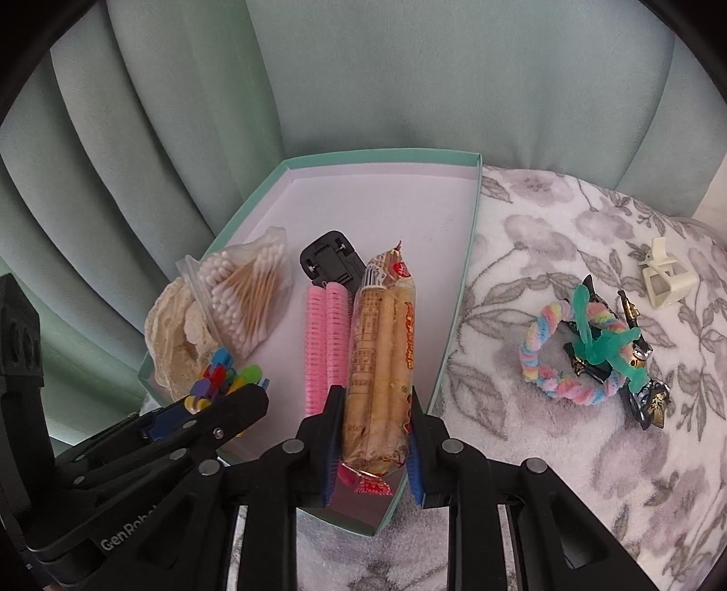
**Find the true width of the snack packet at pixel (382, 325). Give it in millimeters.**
It's about 22 mm across.

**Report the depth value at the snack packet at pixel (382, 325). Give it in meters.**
About 0.103 m from the camera.

